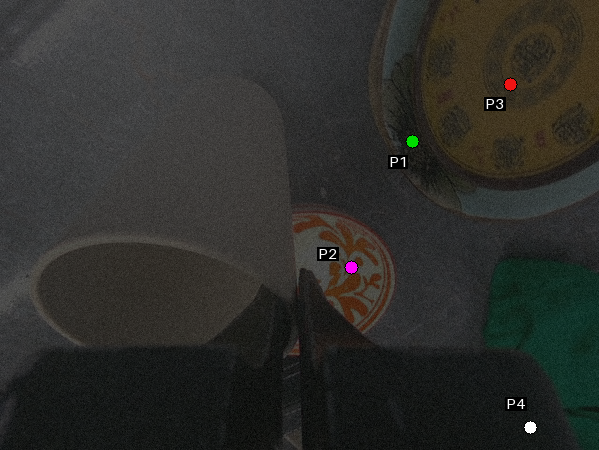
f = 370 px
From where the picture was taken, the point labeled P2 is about 0.267 metres away.
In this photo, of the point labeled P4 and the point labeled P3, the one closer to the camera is the point labeled P4.
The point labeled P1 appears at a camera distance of 0.217 metres.
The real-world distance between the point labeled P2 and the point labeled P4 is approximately 0.238 metres.
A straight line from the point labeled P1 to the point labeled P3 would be 0.063 metres long.
